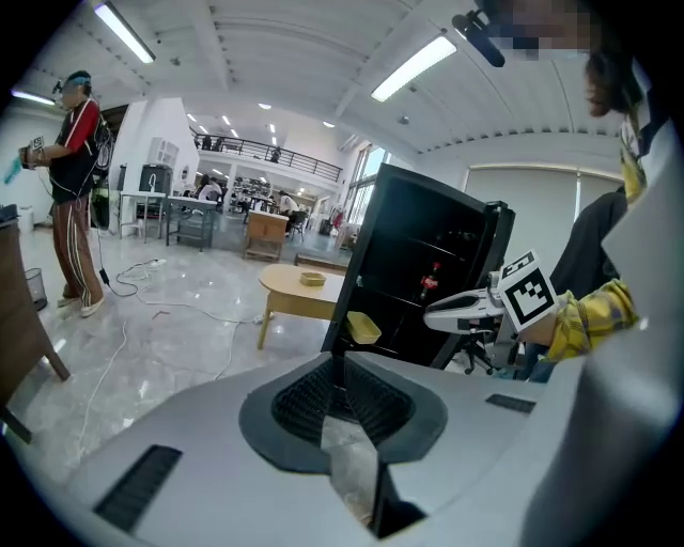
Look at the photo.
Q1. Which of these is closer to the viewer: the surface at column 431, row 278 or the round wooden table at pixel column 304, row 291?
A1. surface at column 431, row 278

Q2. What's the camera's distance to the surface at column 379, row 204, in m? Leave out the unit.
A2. 0.405

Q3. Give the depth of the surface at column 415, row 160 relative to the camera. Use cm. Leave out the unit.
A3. 272.2

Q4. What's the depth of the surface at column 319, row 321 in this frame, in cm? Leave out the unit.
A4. 142.2

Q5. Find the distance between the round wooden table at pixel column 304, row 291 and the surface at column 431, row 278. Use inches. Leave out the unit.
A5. 25.2

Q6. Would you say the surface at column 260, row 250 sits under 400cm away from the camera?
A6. yes

